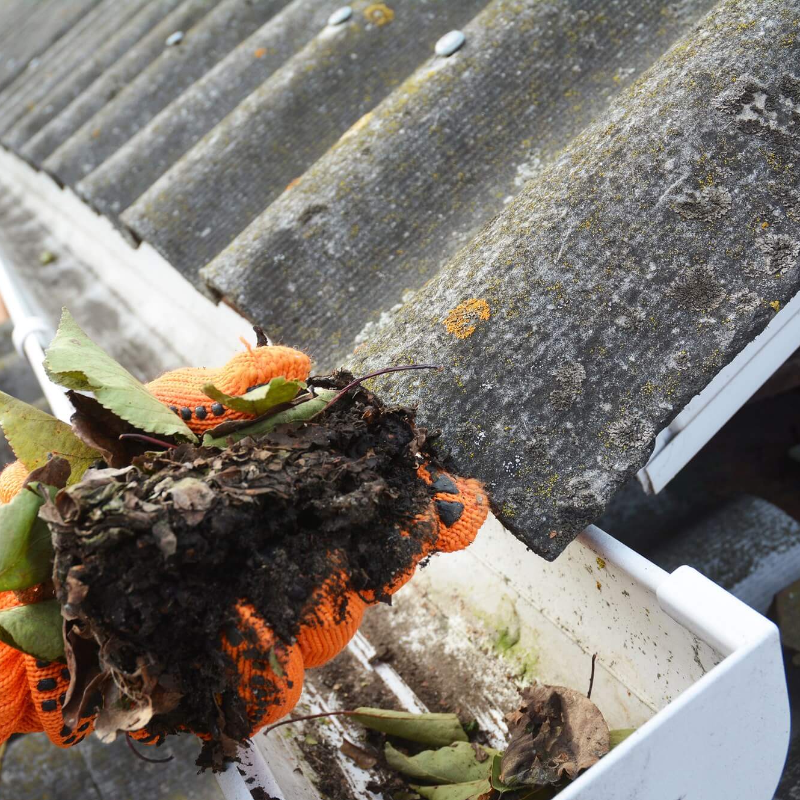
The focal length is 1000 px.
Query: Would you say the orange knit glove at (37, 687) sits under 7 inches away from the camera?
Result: no
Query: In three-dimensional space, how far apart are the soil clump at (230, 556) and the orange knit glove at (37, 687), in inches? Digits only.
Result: 3.6
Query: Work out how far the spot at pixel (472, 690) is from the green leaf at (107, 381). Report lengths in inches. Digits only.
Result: 8.5
